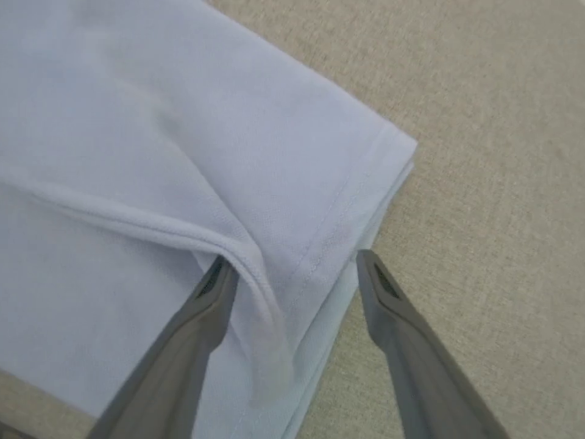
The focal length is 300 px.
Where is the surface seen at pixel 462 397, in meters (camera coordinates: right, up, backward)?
(0.034, -0.036, -0.056)

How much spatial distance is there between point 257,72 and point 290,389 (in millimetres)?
147

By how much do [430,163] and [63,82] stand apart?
0.578 ft

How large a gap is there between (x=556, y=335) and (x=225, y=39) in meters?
0.239

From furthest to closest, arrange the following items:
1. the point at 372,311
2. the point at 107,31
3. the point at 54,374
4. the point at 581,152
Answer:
the point at 581,152, the point at 107,31, the point at 54,374, the point at 372,311

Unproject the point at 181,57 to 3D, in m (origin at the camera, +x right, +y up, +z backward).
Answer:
(-0.050, 0.074, -0.143)

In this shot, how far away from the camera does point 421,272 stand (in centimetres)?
14.6

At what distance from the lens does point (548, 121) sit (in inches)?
7.87

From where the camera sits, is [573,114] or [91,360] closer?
[91,360]

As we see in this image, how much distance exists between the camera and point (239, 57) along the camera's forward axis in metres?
0.147

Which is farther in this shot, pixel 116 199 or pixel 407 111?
pixel 407 111

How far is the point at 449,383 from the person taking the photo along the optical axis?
2.33 inches

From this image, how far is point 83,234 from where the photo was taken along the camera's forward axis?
0.125m

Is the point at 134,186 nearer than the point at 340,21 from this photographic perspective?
Yes

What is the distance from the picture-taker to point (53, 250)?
12.3cm

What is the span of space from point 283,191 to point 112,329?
0.302ft

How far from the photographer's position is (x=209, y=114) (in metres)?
0.141

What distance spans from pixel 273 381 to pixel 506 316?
12.8 cm

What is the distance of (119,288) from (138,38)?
0.363ft

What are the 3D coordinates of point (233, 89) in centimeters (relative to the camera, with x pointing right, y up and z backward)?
(-2.7, 6.0, -14.4)

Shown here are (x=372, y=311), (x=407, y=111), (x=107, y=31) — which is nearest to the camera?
(x=372, y=311)

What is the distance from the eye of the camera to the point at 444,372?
0.201ft

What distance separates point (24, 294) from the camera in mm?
119
